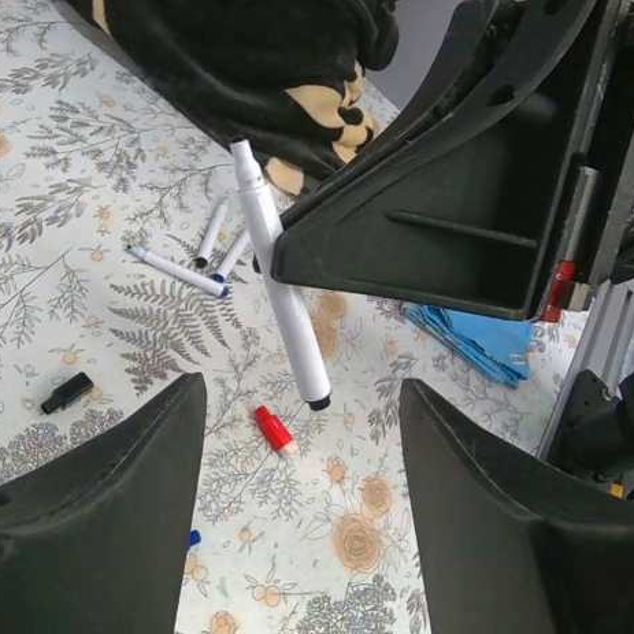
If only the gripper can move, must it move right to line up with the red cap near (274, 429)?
no
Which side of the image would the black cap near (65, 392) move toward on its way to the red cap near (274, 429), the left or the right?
right
